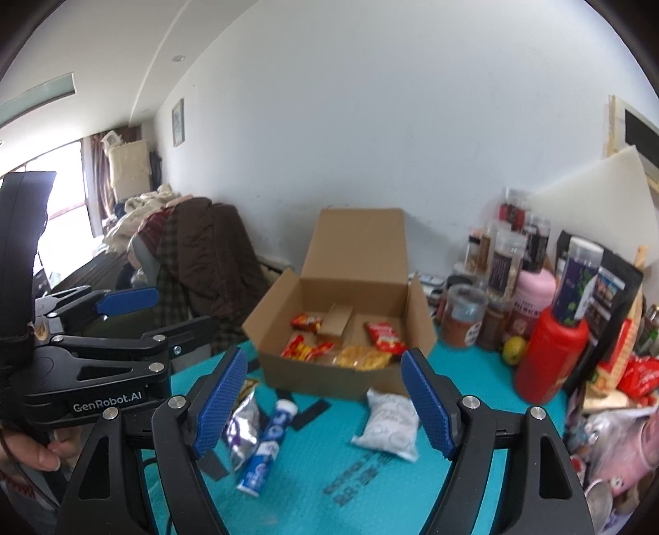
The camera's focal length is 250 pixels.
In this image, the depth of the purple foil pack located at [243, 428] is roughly 269 mm.
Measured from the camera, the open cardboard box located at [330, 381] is 338 mm away.
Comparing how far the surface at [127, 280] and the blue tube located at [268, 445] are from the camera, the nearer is the blue tube located at [268, 445].
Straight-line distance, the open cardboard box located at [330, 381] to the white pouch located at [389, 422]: 103 mm.
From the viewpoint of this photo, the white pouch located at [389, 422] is 275 mm away.
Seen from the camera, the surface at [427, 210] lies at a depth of 596 mm.
